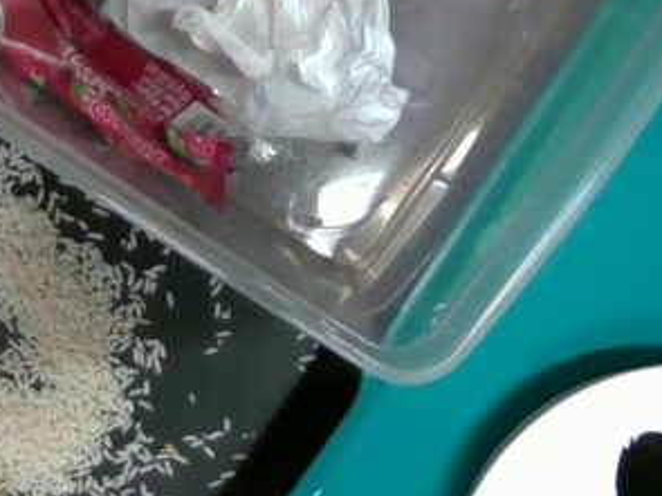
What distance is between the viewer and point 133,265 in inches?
11.37

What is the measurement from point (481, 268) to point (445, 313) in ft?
0.056

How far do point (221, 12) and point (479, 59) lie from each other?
4.36 inches

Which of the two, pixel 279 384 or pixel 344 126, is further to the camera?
pixel 279 384

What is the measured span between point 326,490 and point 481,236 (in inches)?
4.93

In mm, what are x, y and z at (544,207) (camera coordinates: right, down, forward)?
(60, -12, 210)

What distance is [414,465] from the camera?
318mm

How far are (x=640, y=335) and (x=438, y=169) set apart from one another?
11.4cm

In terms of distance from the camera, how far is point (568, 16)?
290 millimetres

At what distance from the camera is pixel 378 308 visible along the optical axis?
29.8 cm

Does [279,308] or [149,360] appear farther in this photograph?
[149,360]

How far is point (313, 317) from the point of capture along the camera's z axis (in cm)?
20.2

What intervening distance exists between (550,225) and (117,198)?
0.117 meters

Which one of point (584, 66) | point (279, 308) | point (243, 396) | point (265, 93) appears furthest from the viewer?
point (243, 396)

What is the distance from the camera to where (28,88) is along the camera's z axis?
0.789ft

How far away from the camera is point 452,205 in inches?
11.88

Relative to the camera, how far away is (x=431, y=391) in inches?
12.35

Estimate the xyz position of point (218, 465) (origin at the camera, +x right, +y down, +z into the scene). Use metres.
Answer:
(-0.047, 0.090, 0.307)

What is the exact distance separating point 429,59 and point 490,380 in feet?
0.446

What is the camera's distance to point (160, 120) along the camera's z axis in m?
0.211

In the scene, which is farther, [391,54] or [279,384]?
[279,384]

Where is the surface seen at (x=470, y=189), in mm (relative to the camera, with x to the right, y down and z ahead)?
(56, -24, 300)

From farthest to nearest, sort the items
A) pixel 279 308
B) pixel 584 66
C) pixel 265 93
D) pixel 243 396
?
pixel 243 396 > pixel 584 66 > pixel 265 93 > pixel 279 308
